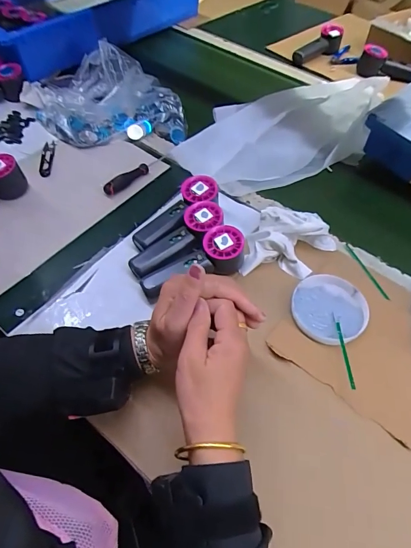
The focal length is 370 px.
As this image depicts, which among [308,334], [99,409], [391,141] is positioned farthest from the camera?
[391,141]

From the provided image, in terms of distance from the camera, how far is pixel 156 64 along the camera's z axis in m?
0.95

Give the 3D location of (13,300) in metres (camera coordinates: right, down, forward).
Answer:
(-0.268, 0.037, 0.520)

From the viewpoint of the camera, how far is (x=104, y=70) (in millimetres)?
779

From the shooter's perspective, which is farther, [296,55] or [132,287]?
[296,55]

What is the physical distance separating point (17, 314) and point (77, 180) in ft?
0.86

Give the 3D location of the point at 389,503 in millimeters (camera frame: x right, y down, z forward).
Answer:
(191, 238, 387)

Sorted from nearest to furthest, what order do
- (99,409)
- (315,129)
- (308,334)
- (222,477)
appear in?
(222,477), (99,409), (308,334), (315,129)

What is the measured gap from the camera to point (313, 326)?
496 millimetres

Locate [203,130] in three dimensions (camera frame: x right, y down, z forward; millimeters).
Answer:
(-3, -269, 701)

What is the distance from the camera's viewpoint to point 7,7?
3.054 ft

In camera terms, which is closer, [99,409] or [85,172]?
[99,409]

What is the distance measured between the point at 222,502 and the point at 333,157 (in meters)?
0.62

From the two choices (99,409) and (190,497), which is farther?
(99,409)

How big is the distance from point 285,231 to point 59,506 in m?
0.45

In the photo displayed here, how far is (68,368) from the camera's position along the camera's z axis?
1.315 ft

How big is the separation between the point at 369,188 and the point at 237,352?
503 millimetres

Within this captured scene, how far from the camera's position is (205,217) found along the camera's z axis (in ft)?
1.79

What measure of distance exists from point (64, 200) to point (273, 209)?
0.34 meters

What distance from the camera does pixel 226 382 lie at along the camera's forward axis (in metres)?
0.32

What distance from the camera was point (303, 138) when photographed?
28.51 inches

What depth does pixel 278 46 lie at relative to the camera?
104.2cm

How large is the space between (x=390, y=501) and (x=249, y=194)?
47.4 cm
